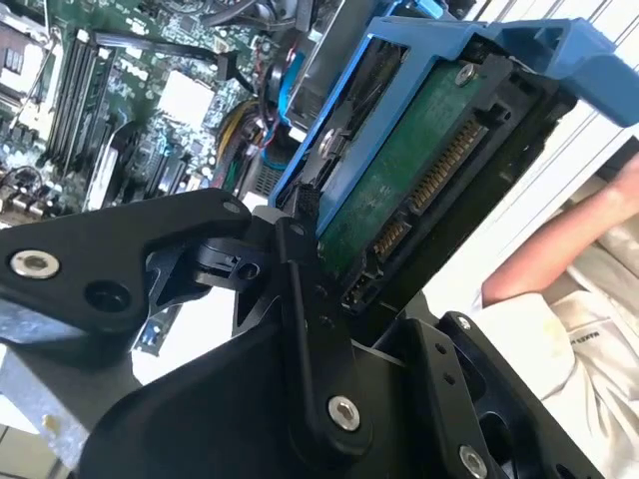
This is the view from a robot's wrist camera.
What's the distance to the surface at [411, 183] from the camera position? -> 99 mm
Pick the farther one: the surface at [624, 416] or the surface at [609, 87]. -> The surface at [624, 416]
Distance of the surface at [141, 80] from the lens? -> 388 mm
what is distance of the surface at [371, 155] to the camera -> 120 mm
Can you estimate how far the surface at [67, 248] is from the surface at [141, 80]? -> 382 mm
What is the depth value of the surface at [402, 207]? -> 101 mm
